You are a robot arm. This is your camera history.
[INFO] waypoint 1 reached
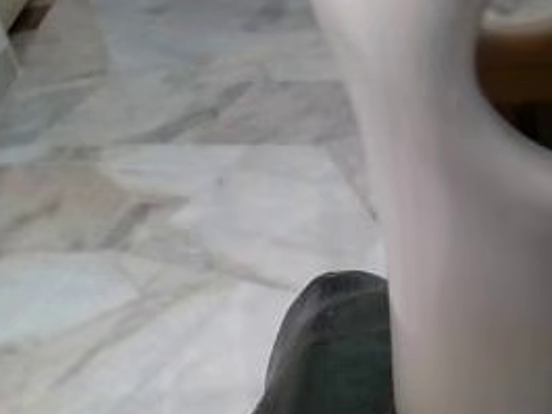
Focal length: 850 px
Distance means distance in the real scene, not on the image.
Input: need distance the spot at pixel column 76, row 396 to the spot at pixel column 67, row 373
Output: about 6 cm
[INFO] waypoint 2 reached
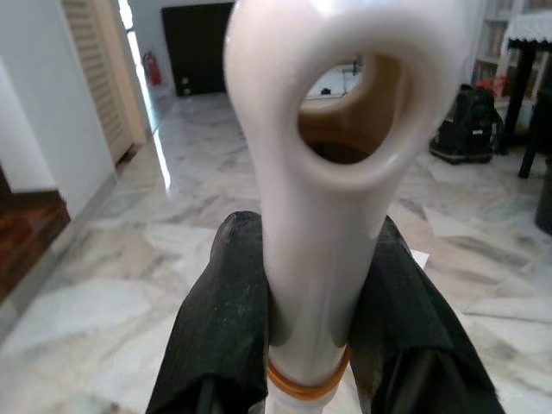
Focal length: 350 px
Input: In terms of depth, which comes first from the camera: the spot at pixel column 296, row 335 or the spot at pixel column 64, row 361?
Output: the spot at pixel column 296, row 335
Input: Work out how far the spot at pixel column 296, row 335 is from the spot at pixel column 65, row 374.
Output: about 112 cm
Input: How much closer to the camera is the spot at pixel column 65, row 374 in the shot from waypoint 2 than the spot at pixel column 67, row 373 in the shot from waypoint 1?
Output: 35 cm
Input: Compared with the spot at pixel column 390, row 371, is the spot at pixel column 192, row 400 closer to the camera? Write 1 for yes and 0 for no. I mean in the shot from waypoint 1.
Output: 0
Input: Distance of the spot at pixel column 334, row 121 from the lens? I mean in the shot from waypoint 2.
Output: about 6 cm
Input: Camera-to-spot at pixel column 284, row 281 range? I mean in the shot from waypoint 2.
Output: about 6 cm
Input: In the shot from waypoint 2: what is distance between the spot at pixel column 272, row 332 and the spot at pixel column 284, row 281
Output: about 2 cm
